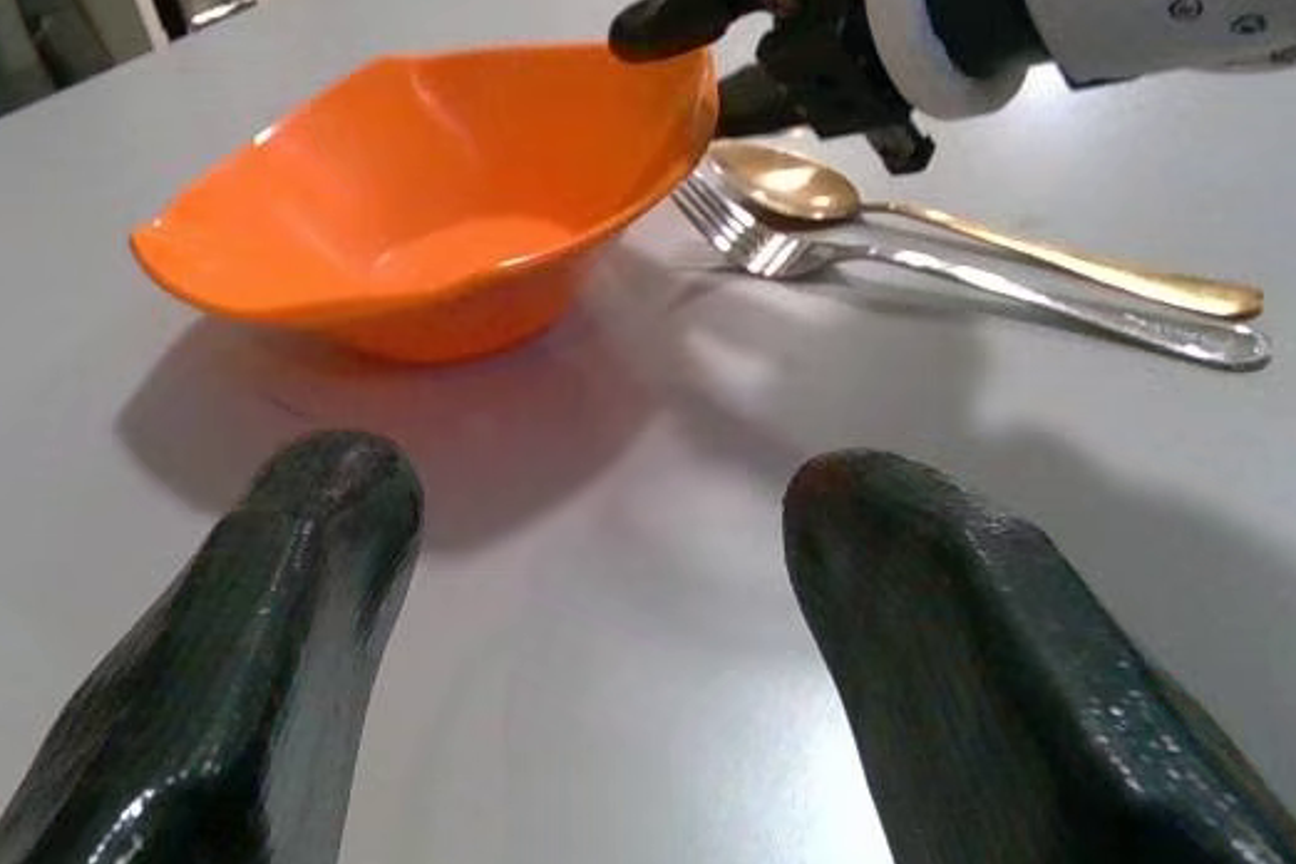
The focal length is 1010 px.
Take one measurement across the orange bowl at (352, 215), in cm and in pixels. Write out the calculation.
Real size ≈ 16.9 cm
Edges: (131, 236), (673, 185)
Size in pixels = sqrt((673 - 131)^2 + (236 - 185)^2) = 544 px
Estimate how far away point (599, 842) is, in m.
0.184
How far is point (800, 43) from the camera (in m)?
0.257
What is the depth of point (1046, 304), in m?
0.295
